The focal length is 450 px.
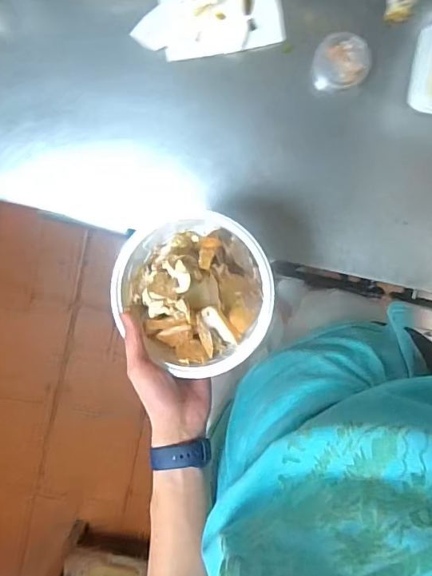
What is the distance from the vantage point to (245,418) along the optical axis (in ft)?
1.573

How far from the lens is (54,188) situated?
663 millimetres

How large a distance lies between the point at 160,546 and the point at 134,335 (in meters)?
0.194

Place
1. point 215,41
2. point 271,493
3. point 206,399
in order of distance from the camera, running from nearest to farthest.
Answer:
point 271,493
point 206,399
point 215,41

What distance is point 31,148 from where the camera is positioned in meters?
0.646

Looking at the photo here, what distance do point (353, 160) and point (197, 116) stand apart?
0.235 metres

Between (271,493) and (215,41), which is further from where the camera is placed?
(215,41)

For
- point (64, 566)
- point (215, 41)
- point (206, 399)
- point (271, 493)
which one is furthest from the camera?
point (64, 566)

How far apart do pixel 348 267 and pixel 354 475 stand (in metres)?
0.366

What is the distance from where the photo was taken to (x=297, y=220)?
0.647 m

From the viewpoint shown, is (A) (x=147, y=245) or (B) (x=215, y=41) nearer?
(A) (x=147, y=245)

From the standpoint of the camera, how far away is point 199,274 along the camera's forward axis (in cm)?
48.4

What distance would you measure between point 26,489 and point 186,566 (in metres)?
1.520

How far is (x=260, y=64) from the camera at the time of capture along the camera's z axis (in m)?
0.615

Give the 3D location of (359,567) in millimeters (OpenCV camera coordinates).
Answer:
(78, 150, 256)

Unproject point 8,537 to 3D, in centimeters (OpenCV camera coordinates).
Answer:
(-73.1, 87.1, 172.7)

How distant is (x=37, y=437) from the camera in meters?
1.713

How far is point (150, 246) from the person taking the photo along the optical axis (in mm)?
506

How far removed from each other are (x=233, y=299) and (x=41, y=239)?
3.930ft

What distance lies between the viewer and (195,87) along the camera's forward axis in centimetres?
61.8

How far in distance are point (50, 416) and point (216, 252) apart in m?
1.397

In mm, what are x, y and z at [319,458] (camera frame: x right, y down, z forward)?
(77, 124, 342)

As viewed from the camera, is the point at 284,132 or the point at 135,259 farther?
the point at 284,132
